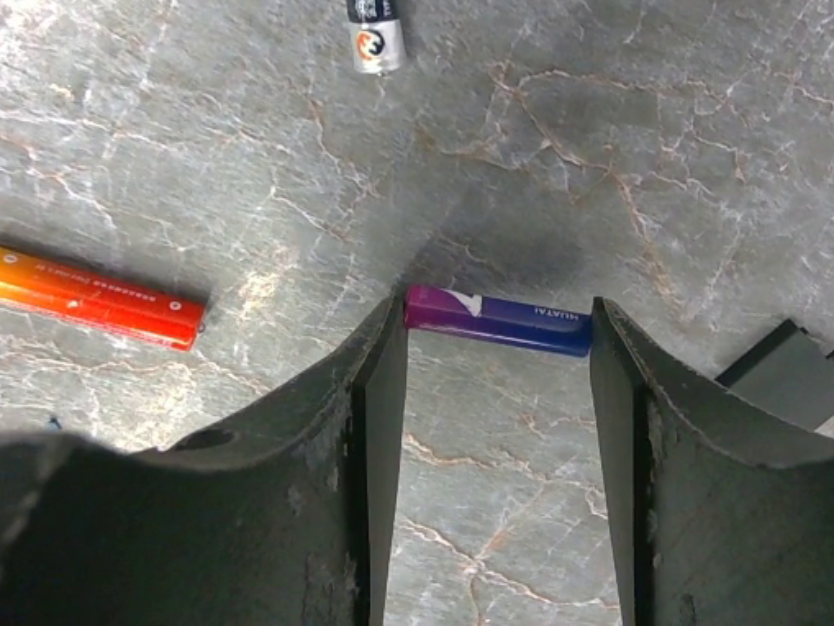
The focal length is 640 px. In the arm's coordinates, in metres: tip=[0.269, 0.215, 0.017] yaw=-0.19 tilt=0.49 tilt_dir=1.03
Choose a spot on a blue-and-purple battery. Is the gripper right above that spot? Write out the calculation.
Blue-and-purple battery: at (439, 310)
Spot straight below the gripper: (498, 312)
Gap right in the picture: about -0.014 m
Gap up in the picture: about 0.004 m
Picture right, in the arm's axes = (cos(yaw), sin(yaw)) = (cos(-0.19), sin(-0.19)) = (0.982, -0.189)
Picture up, in the arm's axes = (-sin(yaw), cos(yaw)) = (0.189, 0.982)
Move = gap right * picture right + gap up * picture up = -0.014 * (0.982, -0.189) + 0.004 * (0.189, 0.982) = (-0.013, 0.007) m
Goal = tip + move = (0.269, 0.215) + (-0.013, 0.007) = (0.256, 0.222) m
Length of the move = sqrt((-0.013)^2 + 0.007^2) = 0.015 m
Lined up (within 0.02 m)? 0.015 < 0.02, so yes
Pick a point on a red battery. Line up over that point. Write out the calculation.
Red battery: at (40, 285)
Spot straight below the gripper: (498, 312)
Gap right in the picture: about -0.092 m
Gap up in the picture: about 0.017 m
Picture right, in the arm's axes = (cos(yaw), sin(yaw)) = (cos(-0.19), sin(-0.19)) = (0.982, -0.189)
Picture up, in the arm's axes = (-sin(yaw), cos(yaw)) = (0.189, 0.982)
Move = gap right * picture right + gap up * picture up = -0.092 * (0.982, -0.189) + 0.017 * (0.189, 0.982) = (-0.087, 0.034) m
Goal = tip + move = (0.269, 0.215) + (-0.087, 0.034) = (0.182, 0.249) m
Length of the move = sqrt((-0.087)^2 + 0.034^2) = 0.093 m
Lined up already (within 0.02 m)? 0.093 >= 0.02, so no
